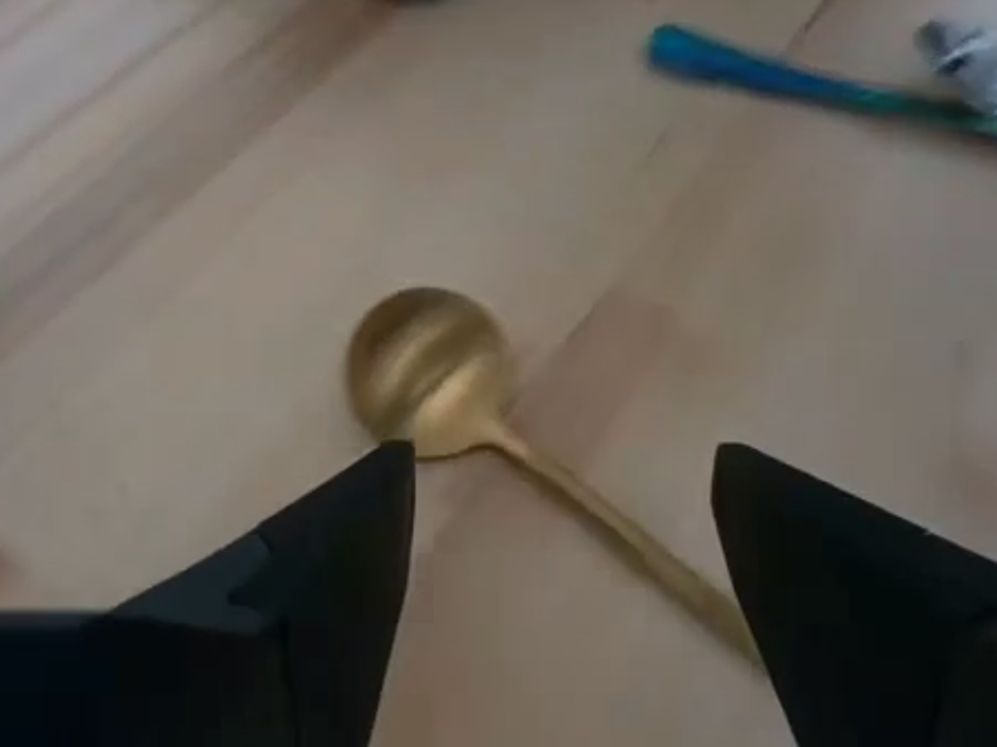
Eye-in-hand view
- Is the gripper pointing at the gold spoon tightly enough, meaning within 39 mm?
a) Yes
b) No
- a) Yes
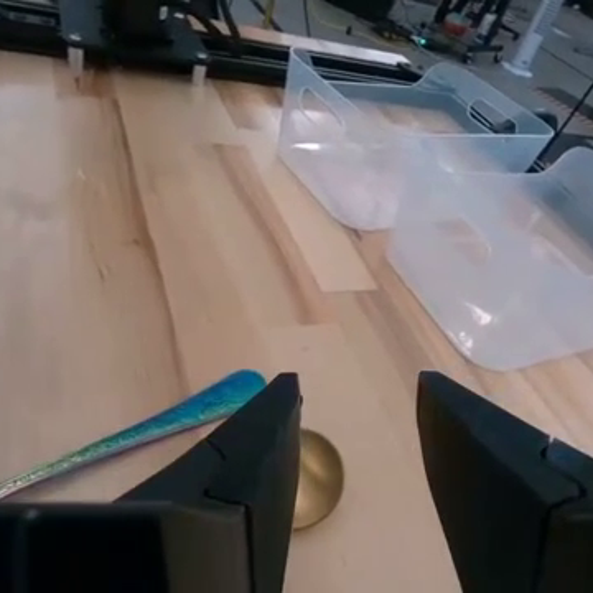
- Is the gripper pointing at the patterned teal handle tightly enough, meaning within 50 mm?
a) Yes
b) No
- b) No
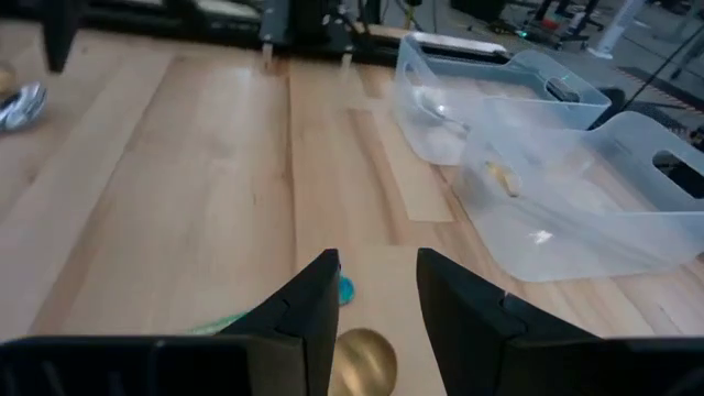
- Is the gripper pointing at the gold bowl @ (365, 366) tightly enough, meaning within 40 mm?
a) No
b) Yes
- a) No
